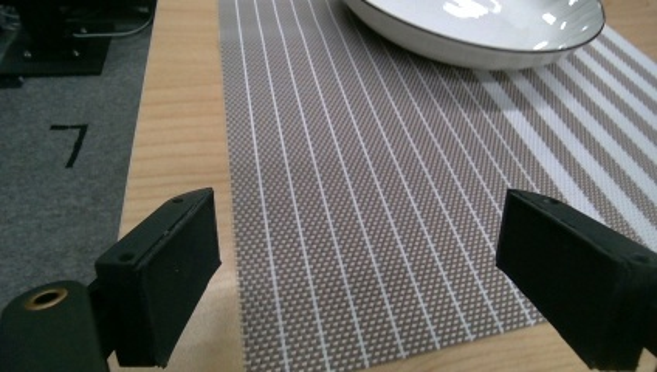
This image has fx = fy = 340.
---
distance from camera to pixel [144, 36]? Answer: 1.280 m or so.
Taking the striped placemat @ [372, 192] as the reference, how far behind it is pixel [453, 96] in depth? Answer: Approximately 0.045 m.
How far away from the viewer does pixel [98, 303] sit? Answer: 0.061 m or so.
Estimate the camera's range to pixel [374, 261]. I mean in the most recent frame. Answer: The camera is 0.129 m from pixel [374, 261].
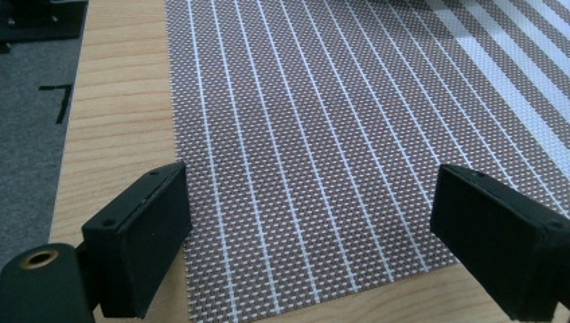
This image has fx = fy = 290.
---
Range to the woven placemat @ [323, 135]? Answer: The camera is 0.121 m from the woven placemat @ [323, 135].
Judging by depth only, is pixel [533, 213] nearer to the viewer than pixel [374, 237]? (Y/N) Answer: Y
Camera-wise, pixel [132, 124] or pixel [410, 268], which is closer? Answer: Pixel [410, 268], by the look of it.
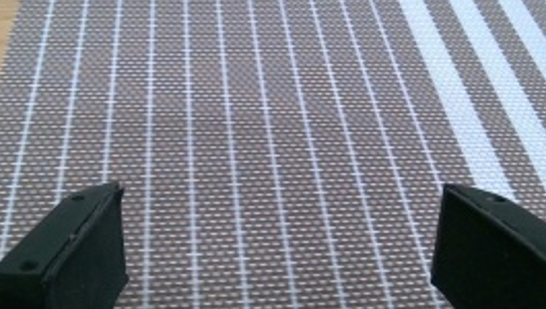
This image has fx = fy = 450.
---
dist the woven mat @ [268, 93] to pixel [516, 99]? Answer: roughly 0.090 m
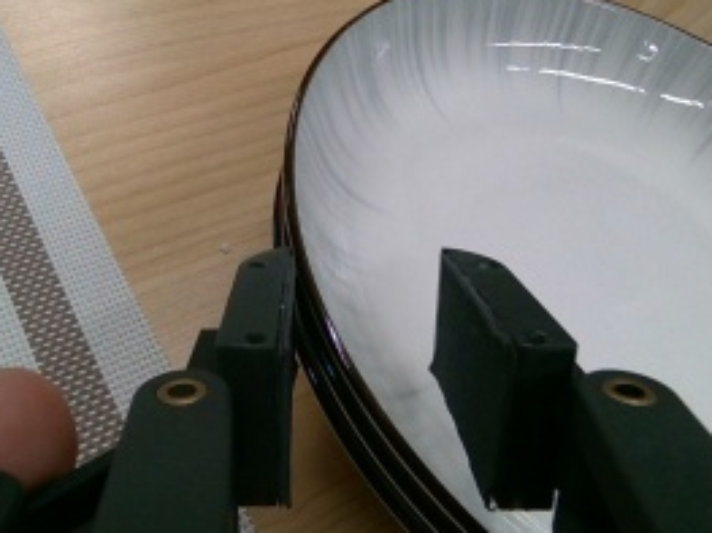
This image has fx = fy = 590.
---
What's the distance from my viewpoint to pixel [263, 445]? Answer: I'd say 0.073 m.
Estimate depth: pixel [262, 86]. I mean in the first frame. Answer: About 0.181 m.
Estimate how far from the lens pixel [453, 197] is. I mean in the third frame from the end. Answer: 0.081 m from the camera.
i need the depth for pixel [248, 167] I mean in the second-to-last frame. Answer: Pixel [248, 167] sits about 0.137 m away.
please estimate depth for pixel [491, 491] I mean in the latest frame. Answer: Estimated at 0.078 m.
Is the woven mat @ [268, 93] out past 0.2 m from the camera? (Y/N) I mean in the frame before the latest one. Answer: N
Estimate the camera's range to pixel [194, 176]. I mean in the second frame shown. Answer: About 0.108 m.
